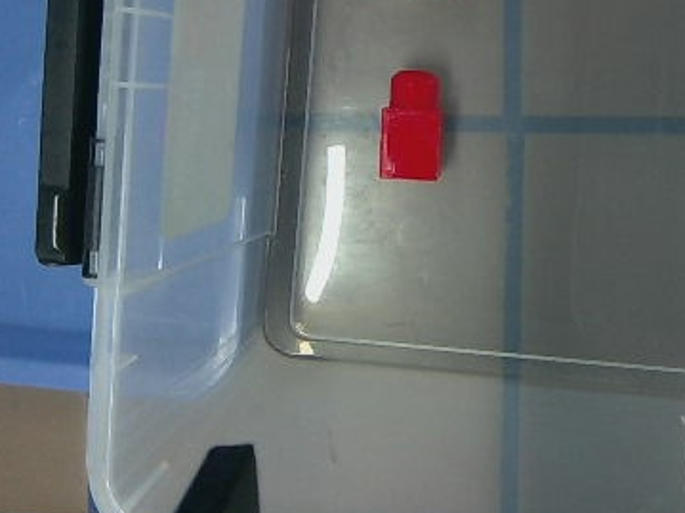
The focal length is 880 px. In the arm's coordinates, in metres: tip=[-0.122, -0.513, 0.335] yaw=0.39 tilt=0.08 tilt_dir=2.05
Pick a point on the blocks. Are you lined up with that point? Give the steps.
Blocks: pixel (411, 123)
Where the gripper would land: (486, 228)
Gap right in the picture ≈ -0.038 m
Gap up in the picture ≈ 0.059 m
Picture right, in the arm's axes = (cos(yaw), sin(yaw)) = (cos(0.39), sin(0.39)) = (0.925, 0.380)
Picture up, in the arm's axes = (-sin(yaw), cos(yaw)) = (-0.380, 0.925)
Move = gap right × picture right + gap up × picture up = -0.038 × (0.925, 0.380) + 0.059 × (-0.380, 0.925) = (-0.058, 0.040) m
Target = tip + move = (-0.122, -0.513) + (-0.058, 0.040) = (-0.180, -0.473) m
Distance to move = √((-0.058)² + 0.040²) = 0.070 m
Lined up (within 0.02 m)? 0.070 ≥ 0.02, so no
